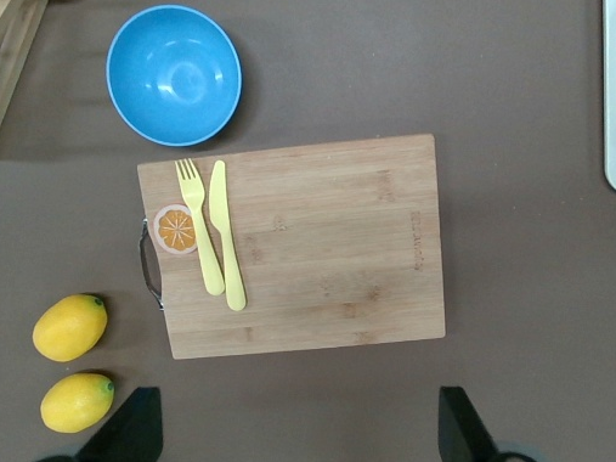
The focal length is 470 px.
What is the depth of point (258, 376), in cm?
58.5
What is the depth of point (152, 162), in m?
0.536
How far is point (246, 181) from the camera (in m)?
0.525
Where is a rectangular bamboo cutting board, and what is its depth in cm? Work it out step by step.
Position in the image: (303, 246)
Endpoints: (156, 261), (440, 235)
Span in pixels = √((440 − 156)² + (261 − 235)²) = 285 px
True span ≈ 32.6 cm
Depth = focal length × true span ÷ span in pixels = 470 × 32.6 ÷ 285 = 53.8 cm
